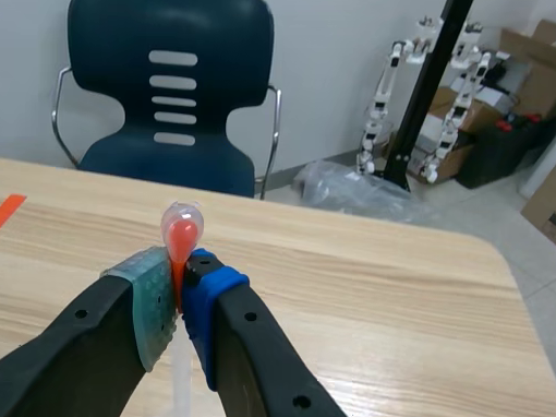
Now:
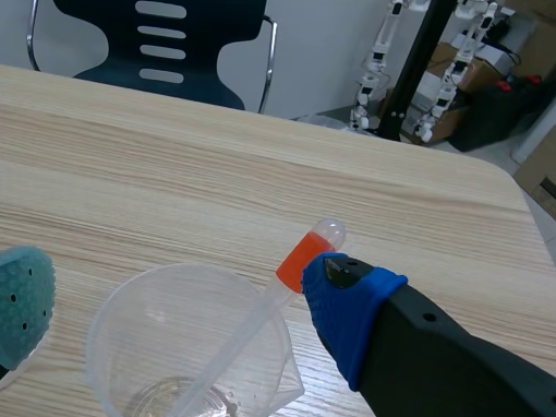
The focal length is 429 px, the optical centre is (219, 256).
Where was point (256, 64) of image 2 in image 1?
[262, 123]
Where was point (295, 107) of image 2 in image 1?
[303, 154]
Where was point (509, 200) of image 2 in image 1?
[499, 277]
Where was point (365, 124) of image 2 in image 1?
[371, 169]
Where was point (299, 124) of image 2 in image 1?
[302, 209]
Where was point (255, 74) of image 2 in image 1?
[263, 127]
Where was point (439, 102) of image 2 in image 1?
[442, 144]
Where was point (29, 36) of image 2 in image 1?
[54, 112]
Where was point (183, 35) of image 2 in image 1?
[194, 103]
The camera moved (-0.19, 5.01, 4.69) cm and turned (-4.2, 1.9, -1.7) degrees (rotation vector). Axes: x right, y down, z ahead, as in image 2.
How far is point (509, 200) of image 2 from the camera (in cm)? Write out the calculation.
Same point in image 1: (499, 277)
Lens distortion: too large to triangulate
Depth by eye ≈ 39.4 cm
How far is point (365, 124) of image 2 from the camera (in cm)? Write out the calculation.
Same point in image 1: (371, 169)
Lens distortion: small
Corrected for the turn = (371, 169) rotated by (4.2, -1.9, 1.7) degrees = (361, 141)
Shift in y = 141 − 124 = 17 px
Pixels from centre = 141 − 256 = -115 px
Depth = (focal length × move down − pixels from centre × move ahead) ÷ shift = (429 × 5.01 − (-115) × 4.69) ÷ 17 = (2149.29 − (-539.35)) ÷ 17 = 2688.64 ÷ 17 = 158.2 cm
